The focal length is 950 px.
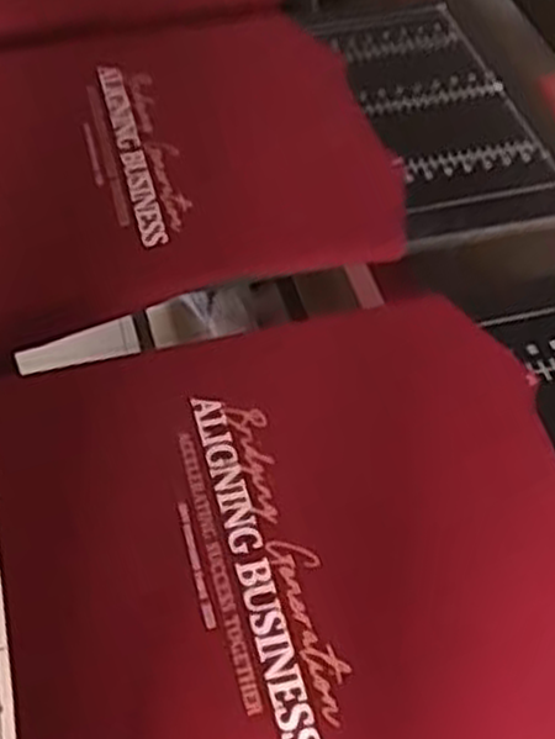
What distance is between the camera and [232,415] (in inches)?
29.28

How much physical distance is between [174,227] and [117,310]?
118mm

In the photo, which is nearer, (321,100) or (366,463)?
(366,463)

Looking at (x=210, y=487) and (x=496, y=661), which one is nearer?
(x=496, y=661)

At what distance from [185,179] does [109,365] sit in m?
0.249

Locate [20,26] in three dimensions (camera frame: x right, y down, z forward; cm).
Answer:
(-30.9, -41.1, 115.2)

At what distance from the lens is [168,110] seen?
42.26 inches

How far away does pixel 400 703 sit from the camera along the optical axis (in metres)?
0.599

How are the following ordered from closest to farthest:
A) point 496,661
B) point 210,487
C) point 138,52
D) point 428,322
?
point 496,661 < point 210,487 < point 428,322 < point 138,52

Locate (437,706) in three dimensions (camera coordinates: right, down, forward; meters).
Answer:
(0.102, 0.215, 0.598)

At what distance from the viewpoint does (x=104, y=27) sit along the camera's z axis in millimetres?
1157

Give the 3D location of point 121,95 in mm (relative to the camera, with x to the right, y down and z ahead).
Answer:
(-170, -296, 1041)

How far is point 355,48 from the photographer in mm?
1121

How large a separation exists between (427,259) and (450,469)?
268 mm

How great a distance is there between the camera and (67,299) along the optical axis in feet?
2.753

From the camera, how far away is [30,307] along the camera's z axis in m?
0.838

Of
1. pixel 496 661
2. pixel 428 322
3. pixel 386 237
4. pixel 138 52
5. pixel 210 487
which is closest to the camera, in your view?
pixel 496 661

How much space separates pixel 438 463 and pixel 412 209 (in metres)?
0.297

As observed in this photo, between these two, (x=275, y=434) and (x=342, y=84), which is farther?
(x=342, y=84)

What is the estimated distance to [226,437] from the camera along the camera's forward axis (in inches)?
28.83

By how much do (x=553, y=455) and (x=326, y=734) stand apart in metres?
0.278

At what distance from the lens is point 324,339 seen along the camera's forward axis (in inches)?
31.06

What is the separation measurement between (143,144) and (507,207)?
1.232ft
